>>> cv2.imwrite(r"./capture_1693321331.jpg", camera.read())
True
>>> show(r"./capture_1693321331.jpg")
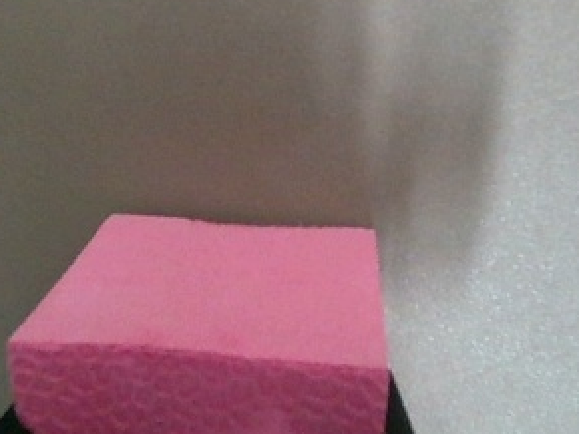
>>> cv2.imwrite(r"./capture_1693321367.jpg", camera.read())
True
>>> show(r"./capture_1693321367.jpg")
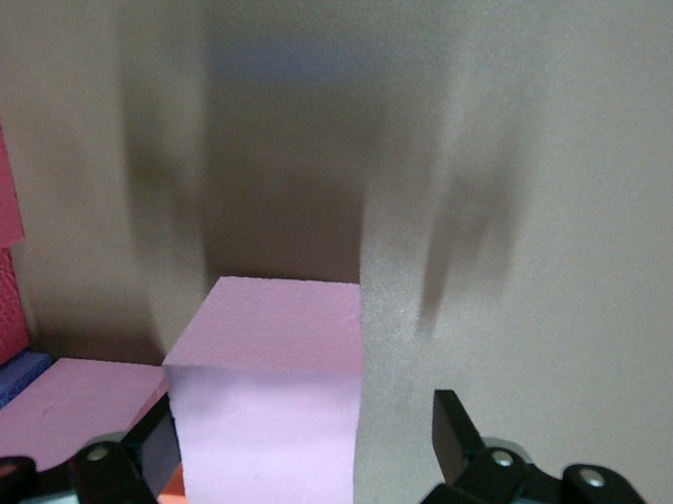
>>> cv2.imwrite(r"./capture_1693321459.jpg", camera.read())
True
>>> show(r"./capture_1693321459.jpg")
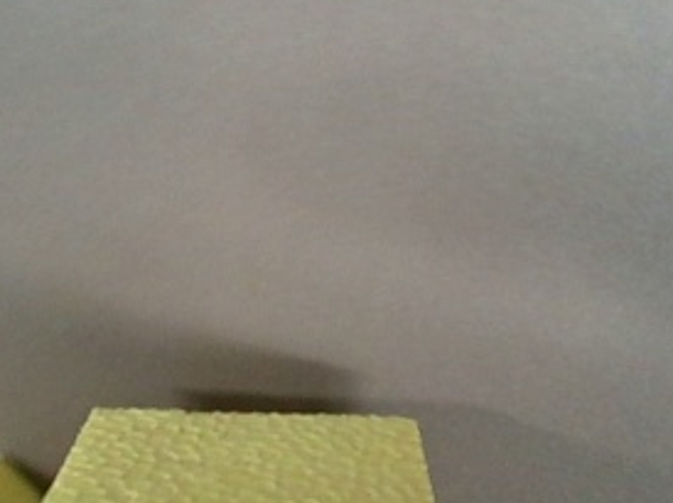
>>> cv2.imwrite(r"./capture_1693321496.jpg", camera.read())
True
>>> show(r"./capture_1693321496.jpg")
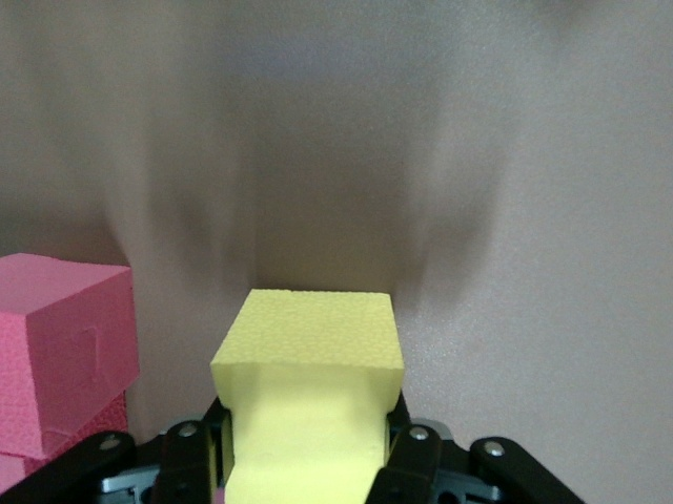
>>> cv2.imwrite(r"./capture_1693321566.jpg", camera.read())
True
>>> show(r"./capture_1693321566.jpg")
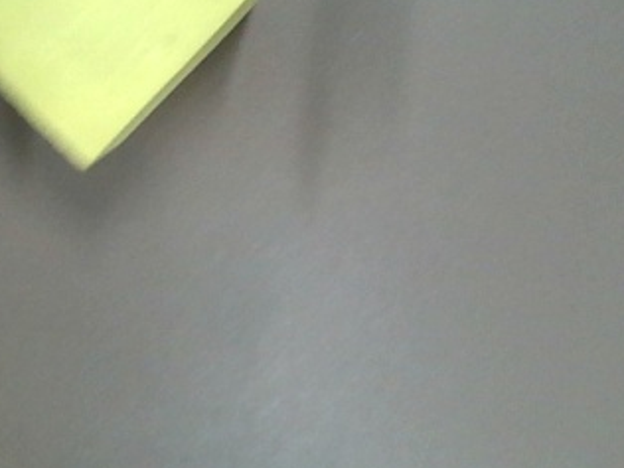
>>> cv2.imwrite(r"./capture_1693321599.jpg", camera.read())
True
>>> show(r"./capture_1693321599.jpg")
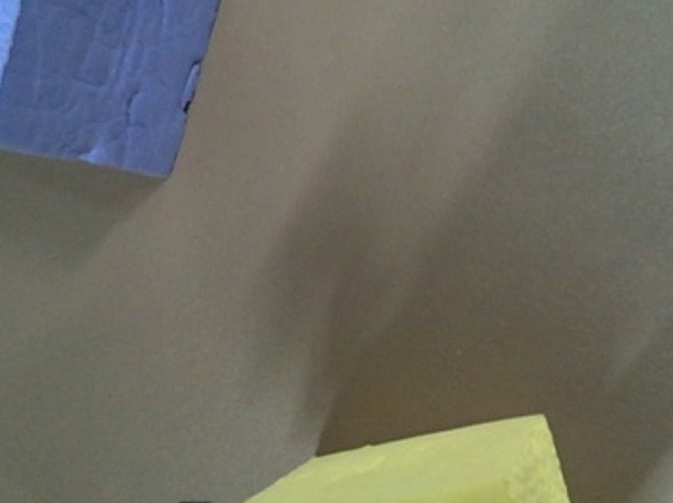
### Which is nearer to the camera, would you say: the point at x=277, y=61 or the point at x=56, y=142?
The point at x=56, y=142

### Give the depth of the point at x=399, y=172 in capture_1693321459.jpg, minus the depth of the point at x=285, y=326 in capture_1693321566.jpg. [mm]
-86 mm

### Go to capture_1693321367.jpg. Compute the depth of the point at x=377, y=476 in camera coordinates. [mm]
213 mm

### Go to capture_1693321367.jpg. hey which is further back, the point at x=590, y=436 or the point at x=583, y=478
The point at x=590, y=436

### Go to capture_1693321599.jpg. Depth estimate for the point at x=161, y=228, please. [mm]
212 mm

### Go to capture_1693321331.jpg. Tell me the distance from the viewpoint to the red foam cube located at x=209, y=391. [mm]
122 mm

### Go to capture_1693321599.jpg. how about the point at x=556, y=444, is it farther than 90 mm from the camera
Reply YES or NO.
YES

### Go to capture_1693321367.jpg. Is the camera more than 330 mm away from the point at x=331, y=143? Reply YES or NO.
NO

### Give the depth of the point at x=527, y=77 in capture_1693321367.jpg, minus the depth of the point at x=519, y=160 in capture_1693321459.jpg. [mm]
-47 mm

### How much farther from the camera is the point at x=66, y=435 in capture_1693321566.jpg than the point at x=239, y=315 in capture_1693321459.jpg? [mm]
82 mm

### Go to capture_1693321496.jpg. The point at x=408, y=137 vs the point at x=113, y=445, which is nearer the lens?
The point at x=113, y=445

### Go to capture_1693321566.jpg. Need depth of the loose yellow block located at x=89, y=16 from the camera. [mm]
188 mm

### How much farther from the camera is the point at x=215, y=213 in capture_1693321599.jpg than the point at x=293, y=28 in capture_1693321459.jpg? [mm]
27 mm

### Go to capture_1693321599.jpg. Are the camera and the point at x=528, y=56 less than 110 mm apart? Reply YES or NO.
NO

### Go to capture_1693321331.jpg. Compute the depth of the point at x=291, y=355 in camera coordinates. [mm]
121 mm

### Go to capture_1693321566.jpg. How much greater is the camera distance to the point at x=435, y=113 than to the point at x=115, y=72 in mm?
68 mm

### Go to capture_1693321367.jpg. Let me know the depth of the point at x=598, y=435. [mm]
188 mm

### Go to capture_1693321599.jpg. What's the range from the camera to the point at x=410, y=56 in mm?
186 mm

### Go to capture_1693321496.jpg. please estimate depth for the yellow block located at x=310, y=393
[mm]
124 mm

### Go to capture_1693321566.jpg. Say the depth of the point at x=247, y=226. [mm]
263 mm

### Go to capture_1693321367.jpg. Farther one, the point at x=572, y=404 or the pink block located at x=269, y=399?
The point at x=572, y=404

